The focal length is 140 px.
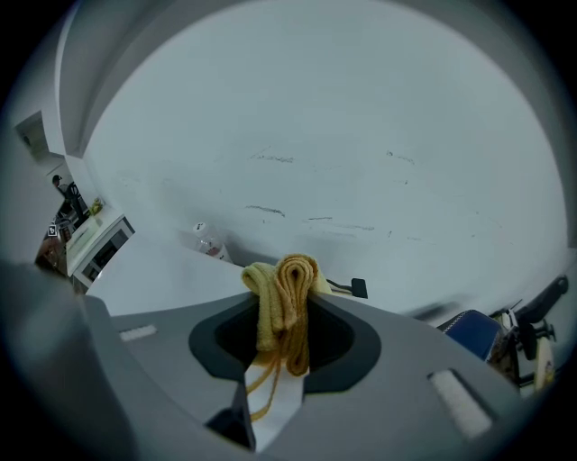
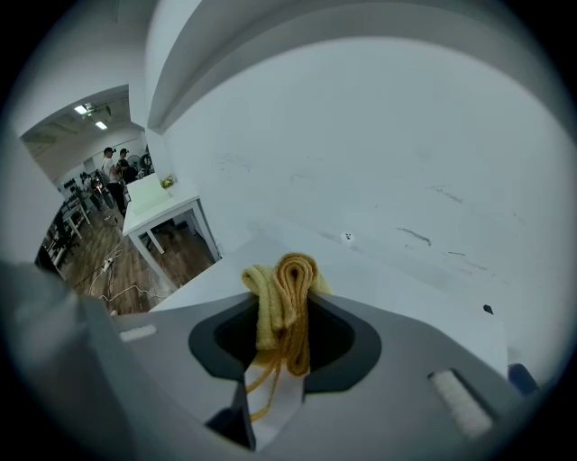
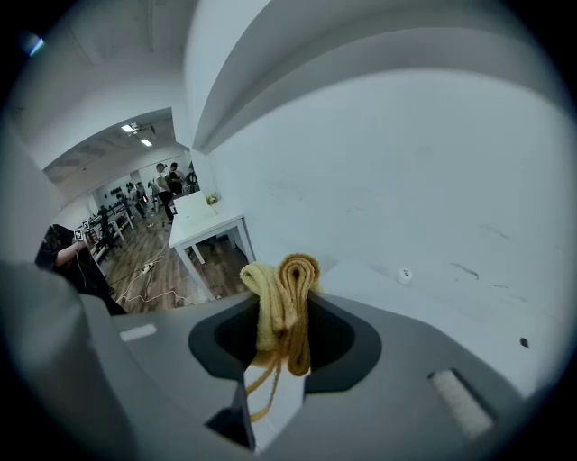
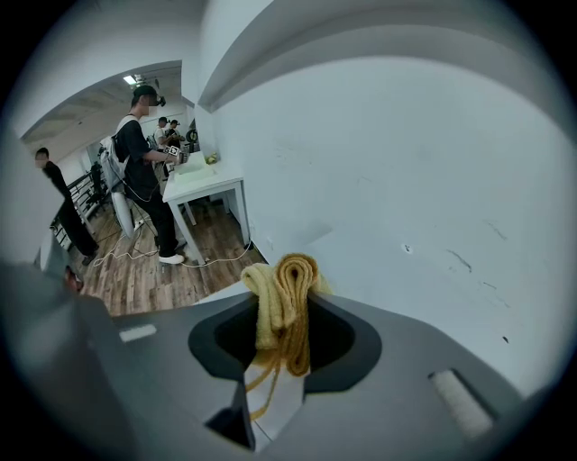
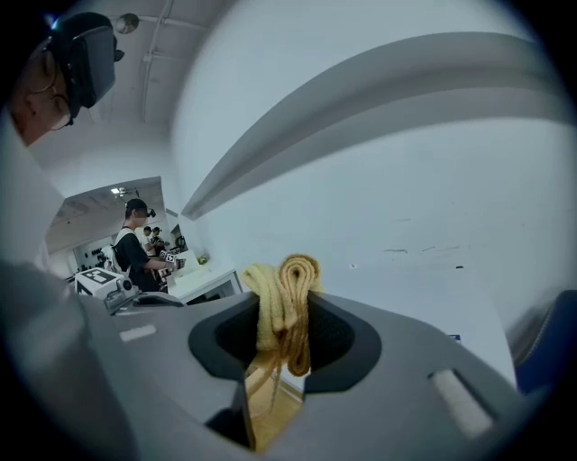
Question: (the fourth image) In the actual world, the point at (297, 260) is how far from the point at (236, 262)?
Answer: Straight line: 1.389 m.

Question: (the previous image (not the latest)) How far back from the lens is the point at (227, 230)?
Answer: Estimated at 1.692 m.

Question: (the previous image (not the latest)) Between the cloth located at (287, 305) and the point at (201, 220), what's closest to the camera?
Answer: It looks like the cloth located at (287, 305) is nearer.

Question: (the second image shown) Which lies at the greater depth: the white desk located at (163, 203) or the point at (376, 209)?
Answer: The white desk located at (163, 203) lies farther out.

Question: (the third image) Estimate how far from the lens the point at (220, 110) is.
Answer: I'd estimate 0.601 m.

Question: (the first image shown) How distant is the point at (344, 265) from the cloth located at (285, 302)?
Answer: That's roughly 0.252 m.

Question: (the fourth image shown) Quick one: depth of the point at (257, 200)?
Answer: Its depth is about 0.947 m.

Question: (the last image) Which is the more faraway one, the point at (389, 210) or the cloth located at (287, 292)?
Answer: The point at (389, 210) is further away.

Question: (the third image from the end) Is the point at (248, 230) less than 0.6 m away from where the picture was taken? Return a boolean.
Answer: False

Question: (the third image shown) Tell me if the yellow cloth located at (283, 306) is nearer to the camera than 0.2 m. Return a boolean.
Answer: True

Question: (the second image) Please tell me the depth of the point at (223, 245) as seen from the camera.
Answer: Maybe 1.067 m.

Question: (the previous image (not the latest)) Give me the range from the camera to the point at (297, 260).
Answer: About 0.095 m.

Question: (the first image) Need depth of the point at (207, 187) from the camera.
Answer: Depth: 0.257 m.

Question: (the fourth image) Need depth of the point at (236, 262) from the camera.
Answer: Estimated at 1.331 m.

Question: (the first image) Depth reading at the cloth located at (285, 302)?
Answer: It's about 0.083 m away.

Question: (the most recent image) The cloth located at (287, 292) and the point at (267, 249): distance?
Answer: Around 0.716 m.

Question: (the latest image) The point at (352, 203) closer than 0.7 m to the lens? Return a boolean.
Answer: True

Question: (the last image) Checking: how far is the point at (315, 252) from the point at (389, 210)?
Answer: approx 0.323 m

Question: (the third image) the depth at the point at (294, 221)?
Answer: Its depth is about 0.563 m.

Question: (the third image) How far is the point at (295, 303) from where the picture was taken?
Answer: The point at (295, 303) sits about 0.086 m away.

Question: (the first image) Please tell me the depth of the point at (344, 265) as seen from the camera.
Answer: Looks like 0.294 m.

